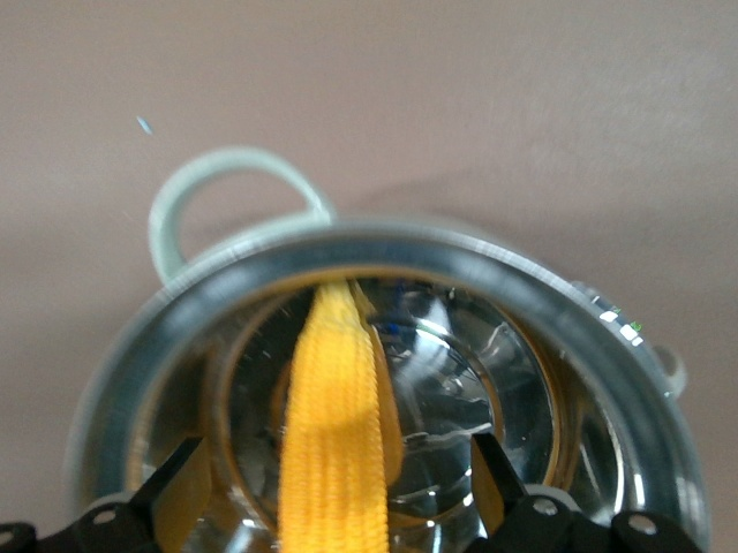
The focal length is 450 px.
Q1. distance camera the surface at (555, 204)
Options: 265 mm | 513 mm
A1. 265 mm

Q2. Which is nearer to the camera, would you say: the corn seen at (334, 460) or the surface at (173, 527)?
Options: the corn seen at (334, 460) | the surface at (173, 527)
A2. the surface at (173, 527)

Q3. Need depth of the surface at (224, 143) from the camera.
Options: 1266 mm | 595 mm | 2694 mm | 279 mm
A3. 279 mm

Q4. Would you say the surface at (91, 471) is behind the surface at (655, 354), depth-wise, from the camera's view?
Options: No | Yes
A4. No

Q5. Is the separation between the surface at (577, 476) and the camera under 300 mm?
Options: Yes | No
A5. Yes

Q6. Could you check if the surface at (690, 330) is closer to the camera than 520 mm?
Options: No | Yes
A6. Yes

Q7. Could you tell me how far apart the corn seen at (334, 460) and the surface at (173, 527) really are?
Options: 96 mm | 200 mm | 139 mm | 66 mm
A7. 66 mm

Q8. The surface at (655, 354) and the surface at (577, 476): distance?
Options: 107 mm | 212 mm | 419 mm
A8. 107 mm

